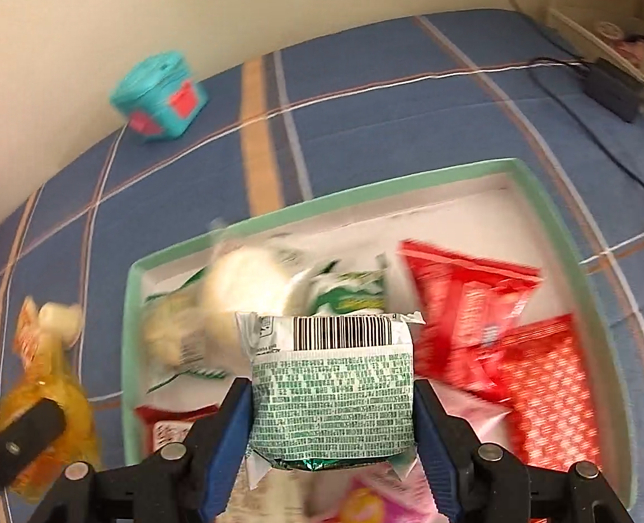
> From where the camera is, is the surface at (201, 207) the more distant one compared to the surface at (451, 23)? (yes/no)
no
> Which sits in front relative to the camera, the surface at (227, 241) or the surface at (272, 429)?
the surface at (272, 429)
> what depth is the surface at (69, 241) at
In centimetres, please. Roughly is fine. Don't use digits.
thirty-three centimetres
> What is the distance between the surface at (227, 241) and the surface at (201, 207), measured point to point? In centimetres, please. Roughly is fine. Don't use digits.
ten centimetres
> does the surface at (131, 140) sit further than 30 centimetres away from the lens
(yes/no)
yes
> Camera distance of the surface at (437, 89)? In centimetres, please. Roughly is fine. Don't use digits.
twenty-nine centimetres
